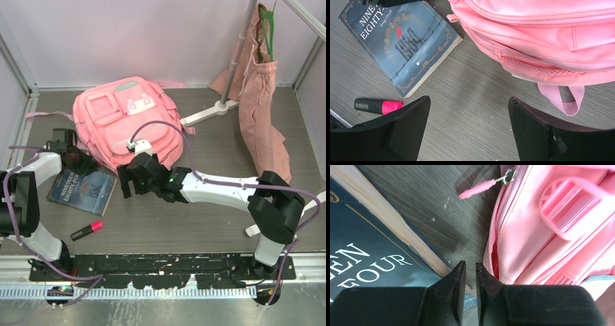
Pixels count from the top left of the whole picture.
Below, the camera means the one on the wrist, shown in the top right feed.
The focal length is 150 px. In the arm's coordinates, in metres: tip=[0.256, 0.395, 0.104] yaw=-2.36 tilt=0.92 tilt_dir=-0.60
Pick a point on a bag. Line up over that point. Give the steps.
Bag: at (538, 37)
Spot straight below the gripper: (481, 94)
Gap right in the picture: about 0.072 m
Gap up in the picture: about 0.067 m
Picture right, in the arm's axes = (cos(yaw), sin(yaw)) = (cos(-2.36), sin(-2.36)) = (-0.710, -0.704)
Picture up, in the arm's axes = (-sin(yaw), cos(yaw)) = (0.704, -0.710)
Move = gap right * picture right + gap up * picture up = 0.072 * (-0.710, -0.704) + 0.067 * (0.704, -0.710) = (-0.004, -0.098) m
New position = tip + move = (0.256, 0.395) + (-0.004, -0.098) = (0.252, 0.297) m
Distance to move = sqrt((-0.004)^2 + (-0.098)^2) = 0.098 m
Lined up to begin with (within 0.02 m)? 0.098 >= 0.02, so no
